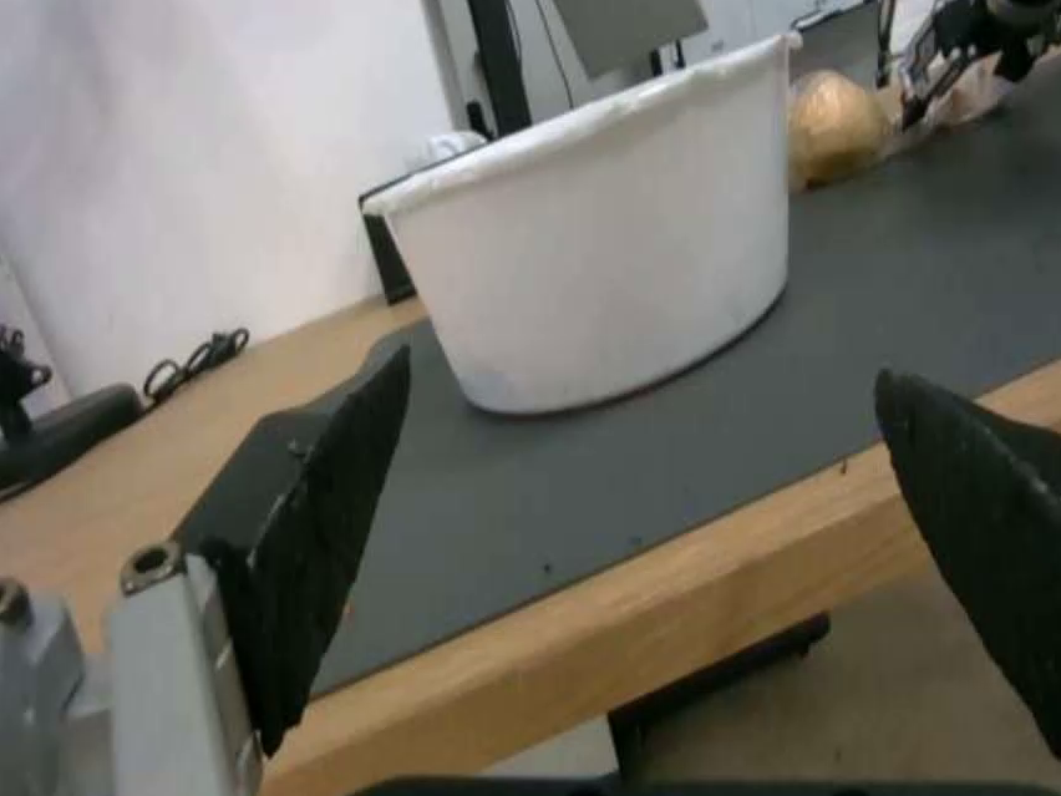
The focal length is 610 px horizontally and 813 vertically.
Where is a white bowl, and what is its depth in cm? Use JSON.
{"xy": [592, 251], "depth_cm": 23.7}
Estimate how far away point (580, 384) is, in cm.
26.1
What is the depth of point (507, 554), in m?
0.20
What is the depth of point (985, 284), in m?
0.25
